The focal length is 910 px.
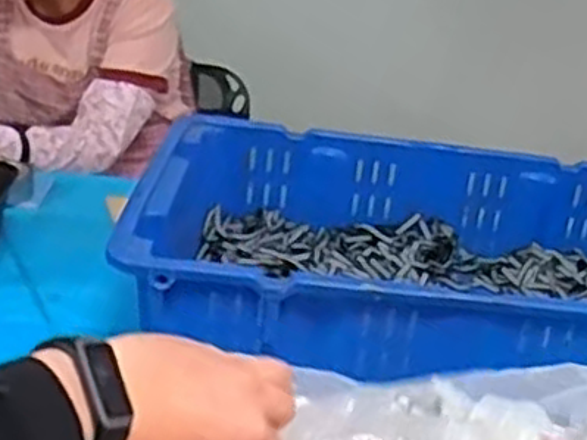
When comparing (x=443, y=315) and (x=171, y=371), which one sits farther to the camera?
(x=443, y=315)

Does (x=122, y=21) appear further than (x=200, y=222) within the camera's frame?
Yes

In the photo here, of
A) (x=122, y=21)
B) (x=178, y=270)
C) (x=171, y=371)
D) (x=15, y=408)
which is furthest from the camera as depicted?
(x=122, y=21)

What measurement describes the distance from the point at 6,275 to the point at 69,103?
0.504 m

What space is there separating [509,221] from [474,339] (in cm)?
39.8

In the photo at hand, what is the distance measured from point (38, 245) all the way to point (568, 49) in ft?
6.006

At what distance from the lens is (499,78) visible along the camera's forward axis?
2570 mm

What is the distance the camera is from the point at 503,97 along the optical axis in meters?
2.586

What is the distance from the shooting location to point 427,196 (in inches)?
47.72

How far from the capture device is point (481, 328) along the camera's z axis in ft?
2.741

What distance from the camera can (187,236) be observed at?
3.875ft

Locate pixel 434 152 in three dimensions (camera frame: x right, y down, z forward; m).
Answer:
(0.186, -0.089, 1.190)

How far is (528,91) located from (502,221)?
1478mm

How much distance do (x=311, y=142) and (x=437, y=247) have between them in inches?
8.46

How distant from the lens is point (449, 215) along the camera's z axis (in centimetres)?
121.3

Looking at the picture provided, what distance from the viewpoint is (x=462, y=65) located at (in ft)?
8.418

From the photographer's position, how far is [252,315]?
82.8 centimetres

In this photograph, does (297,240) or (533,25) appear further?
(533,25)

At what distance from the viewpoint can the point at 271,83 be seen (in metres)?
2.619

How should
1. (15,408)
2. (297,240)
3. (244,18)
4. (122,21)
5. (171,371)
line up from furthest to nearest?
(244,18) > (122,21) > (297,240) > (171,371) > (15,408)

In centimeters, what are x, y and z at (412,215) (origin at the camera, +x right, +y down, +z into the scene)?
(16.1, -0.6, 122.5)

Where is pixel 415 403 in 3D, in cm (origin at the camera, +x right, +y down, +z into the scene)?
(8.3, 12.5, 61.2)

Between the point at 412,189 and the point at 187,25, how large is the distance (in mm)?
1441
